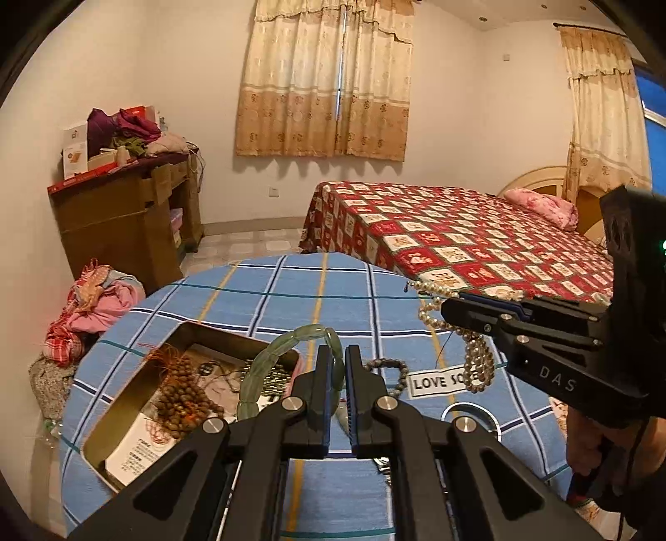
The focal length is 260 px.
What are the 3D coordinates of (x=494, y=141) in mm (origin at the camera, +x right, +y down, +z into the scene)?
(1624, -1493, 1939)

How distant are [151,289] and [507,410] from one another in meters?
1.364

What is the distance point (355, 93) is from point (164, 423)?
2304 millimetres

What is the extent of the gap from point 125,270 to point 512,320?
1.360m

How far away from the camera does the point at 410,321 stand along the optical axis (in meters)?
0.340

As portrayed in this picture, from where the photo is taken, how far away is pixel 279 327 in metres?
0.321

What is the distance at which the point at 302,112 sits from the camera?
5.518ft

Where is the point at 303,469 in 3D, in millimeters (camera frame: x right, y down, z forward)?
(-27, 153, 174)

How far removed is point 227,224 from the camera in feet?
6.836

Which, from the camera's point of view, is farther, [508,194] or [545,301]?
[508,194]

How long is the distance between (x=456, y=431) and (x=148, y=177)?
121.4 centimetres

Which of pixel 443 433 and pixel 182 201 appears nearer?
pixel 443 433

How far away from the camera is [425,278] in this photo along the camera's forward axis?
501 mm

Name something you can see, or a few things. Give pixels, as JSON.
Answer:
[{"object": "small metallic bead chain", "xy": [275, 377]}, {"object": "grey bead bracelet", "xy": [389, 368]}, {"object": "tin", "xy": [125, 400]}]

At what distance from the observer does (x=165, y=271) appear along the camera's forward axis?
110.5 cm

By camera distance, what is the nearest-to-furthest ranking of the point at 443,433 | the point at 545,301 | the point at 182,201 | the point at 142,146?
the point at 443,433
the point at 545,301
the point at 142,146
the point at 182,201

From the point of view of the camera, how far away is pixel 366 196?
3.389ft

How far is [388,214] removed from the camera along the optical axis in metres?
0.828
